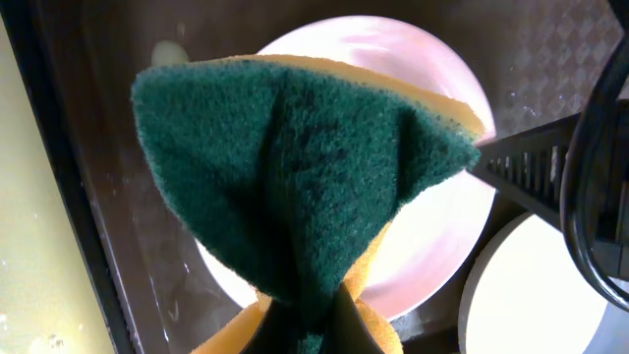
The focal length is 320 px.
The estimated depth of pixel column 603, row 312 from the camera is 12.1 in.
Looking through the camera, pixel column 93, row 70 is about 6.3 in away.
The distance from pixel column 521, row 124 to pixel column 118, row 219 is 10.9 in.
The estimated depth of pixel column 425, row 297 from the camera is 9.2 in.
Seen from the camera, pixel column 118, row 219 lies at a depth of 7.0 in.
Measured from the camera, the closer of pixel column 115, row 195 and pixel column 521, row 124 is pixel column 115, row 195.
